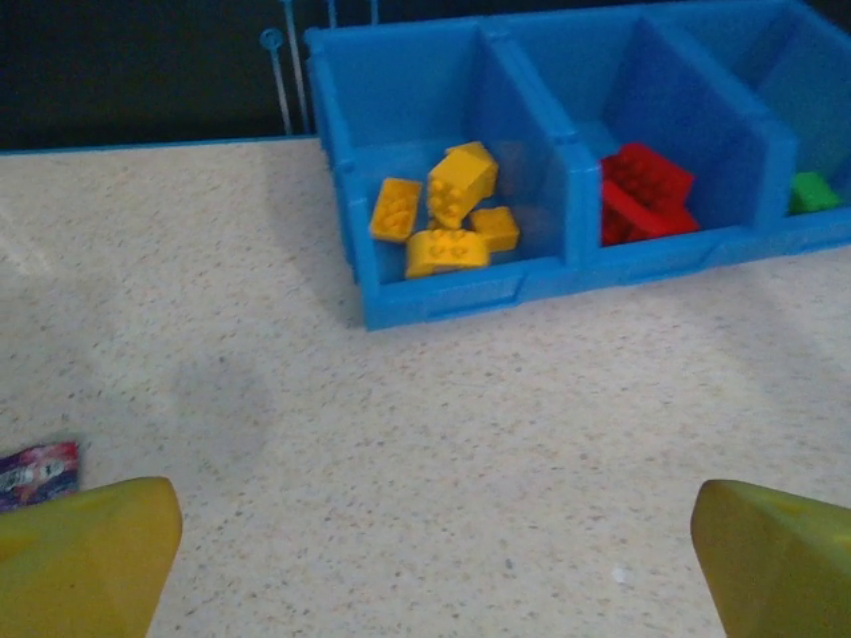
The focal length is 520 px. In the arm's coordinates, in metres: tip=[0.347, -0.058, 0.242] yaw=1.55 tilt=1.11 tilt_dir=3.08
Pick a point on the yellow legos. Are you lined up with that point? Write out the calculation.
Yellow legos: pixel (446, 205)
Where the gripper would land if it went straight down: (402, 633)
Gap right in the image ~ 0.021 m
Gap up in the image ~ 0.280 m
Image right, in the arm's axes = (cos(yaw), sin(yaw)) = (cos(1.55), sin(1.55)) = (0.021, 1.000)
Image up, in the arm's axes = (-sin(yaw), cos(yaw)) = (-1.000, 0.021)
Move = gap right * image right + gap up * image up = 0.021 * (0.021, 1.000) + 0.280 * (-1.000, 0.021) = (-0.280, 0.027) m
New position = tip + move = (0.347, -0.058) + (-0.280, 0.027) = (0.067, -0.031) m
Distance to move = sqrt((-0.280)**2 + 0.027**2) = 0.281 m
Lined up (within 0.02 m)? 0.281 >= 0.02, so no
